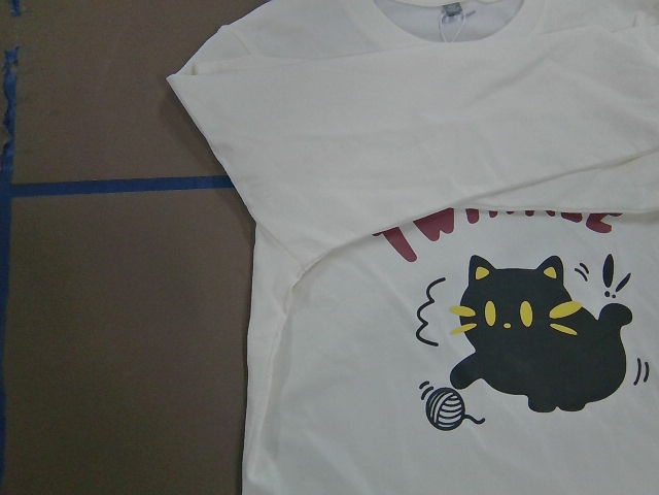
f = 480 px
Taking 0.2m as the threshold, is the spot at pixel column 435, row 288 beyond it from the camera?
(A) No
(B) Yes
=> B
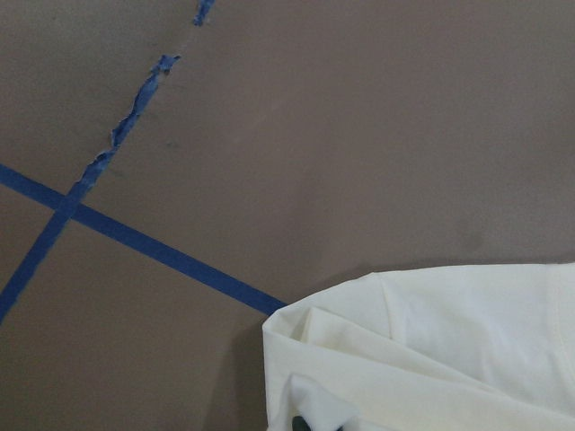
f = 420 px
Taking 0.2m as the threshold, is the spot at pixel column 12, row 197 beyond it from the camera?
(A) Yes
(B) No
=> A
